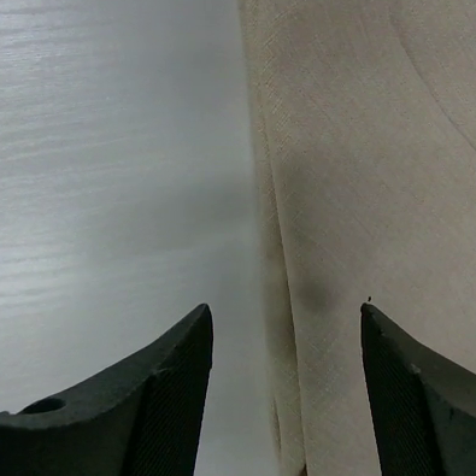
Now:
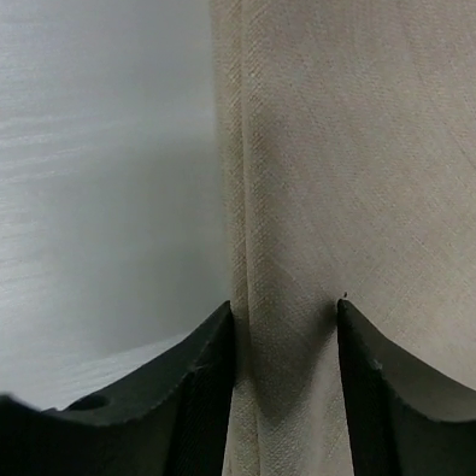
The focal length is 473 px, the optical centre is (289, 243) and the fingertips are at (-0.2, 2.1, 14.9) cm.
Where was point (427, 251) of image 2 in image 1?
[443, 223]
